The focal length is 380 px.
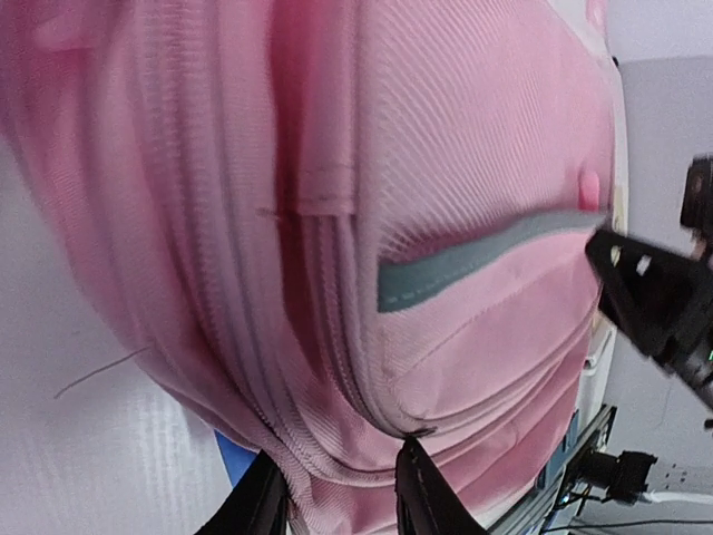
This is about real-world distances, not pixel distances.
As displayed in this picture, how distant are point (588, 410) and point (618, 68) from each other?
0.72 m

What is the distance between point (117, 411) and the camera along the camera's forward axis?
0.353 feet

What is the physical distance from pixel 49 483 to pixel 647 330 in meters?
0.29

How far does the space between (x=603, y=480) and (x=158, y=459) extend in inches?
25.75

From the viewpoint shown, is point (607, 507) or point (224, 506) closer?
point (224, 506)

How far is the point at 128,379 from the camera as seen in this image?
11.0 centimetres

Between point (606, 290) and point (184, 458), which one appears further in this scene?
point (606, 290)

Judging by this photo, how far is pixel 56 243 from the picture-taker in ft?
0.30

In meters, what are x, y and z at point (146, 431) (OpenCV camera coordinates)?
(-0.072, 0.062, 0.114)

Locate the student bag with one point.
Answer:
(446, 224)

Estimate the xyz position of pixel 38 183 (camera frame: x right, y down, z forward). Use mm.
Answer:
(-90, -23, 84)

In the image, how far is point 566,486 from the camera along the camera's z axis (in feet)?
1.51

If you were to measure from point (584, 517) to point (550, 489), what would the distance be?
39.1 cm

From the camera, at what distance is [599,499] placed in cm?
44.7

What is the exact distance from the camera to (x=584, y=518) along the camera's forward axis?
605mm

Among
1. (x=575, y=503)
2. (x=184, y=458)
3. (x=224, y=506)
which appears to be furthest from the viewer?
(x=575, y=503)

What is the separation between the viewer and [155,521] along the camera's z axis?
0.12 metres

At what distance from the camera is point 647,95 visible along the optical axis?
1.892 feet
